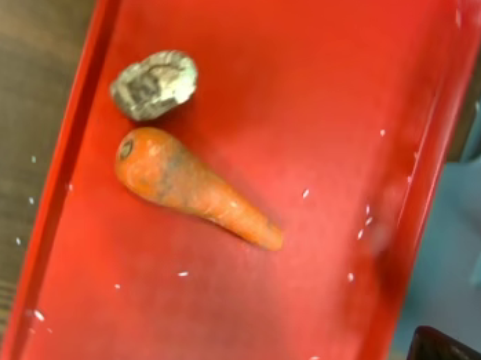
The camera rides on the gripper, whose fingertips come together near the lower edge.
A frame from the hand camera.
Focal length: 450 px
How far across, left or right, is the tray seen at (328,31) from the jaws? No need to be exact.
Roughly 4 in right.
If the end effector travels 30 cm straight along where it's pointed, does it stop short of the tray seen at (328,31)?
Nope
